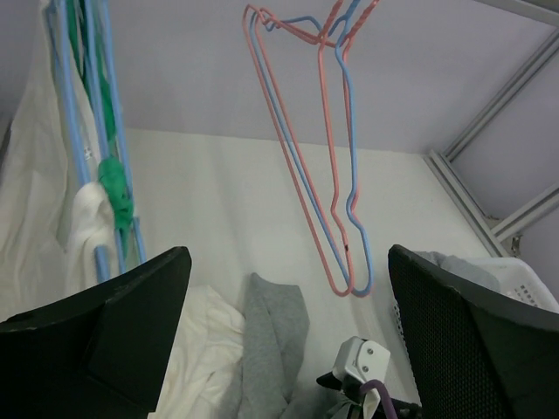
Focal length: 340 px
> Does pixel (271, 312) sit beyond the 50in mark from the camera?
no
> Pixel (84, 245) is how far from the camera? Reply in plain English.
Around 7.4in.
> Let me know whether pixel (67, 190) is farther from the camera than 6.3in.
yes
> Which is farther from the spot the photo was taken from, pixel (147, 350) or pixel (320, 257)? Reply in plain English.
pixel (320, 257)
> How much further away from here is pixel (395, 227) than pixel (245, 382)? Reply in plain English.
Looks like 13.4in.
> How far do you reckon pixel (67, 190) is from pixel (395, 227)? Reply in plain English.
My estimate is 26.1in.
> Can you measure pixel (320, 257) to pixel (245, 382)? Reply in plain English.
I get 11.3in.
